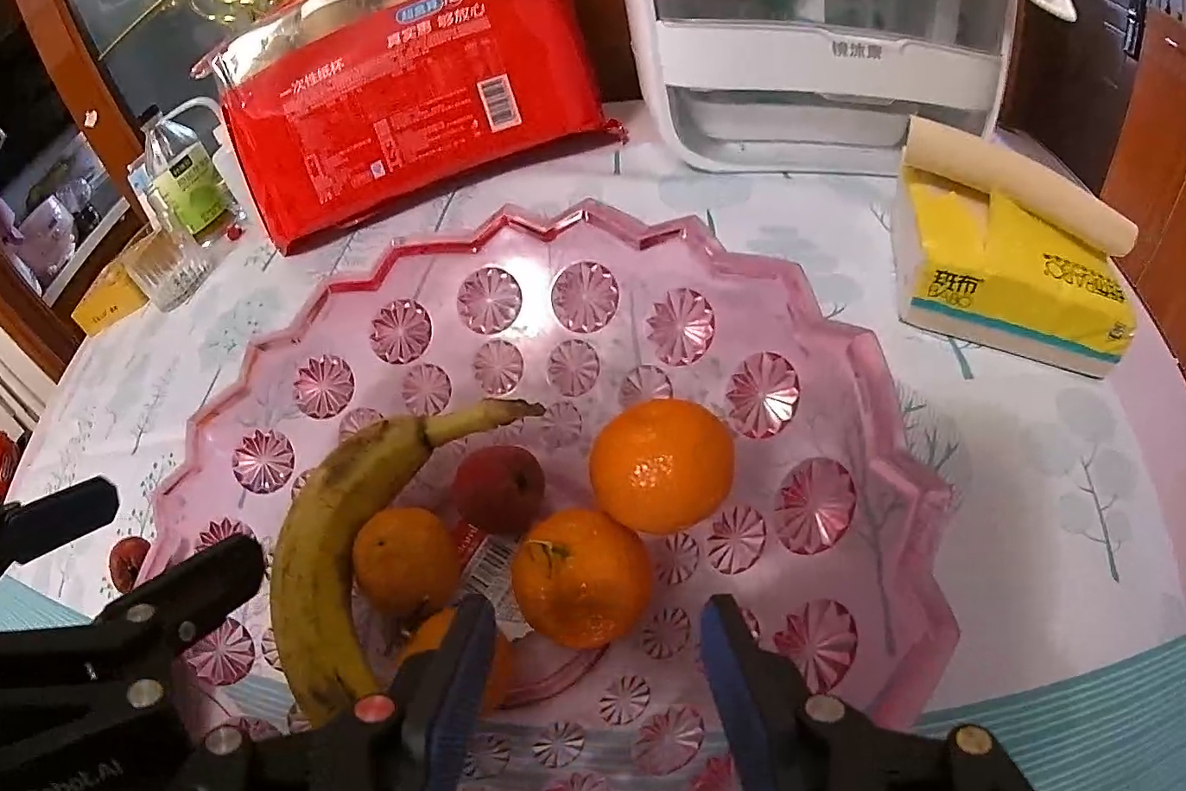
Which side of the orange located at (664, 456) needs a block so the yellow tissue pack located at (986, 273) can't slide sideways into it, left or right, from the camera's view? Right.
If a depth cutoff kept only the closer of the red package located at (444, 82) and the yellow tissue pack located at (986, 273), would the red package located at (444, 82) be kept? No.
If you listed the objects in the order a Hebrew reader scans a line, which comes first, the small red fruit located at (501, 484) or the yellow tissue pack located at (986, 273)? The yellow tissue pack.
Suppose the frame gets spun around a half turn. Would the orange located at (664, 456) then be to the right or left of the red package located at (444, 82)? Left.
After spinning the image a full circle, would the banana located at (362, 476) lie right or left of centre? Left.
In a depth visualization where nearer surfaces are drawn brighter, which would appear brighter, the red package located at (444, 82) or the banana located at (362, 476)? The banana.
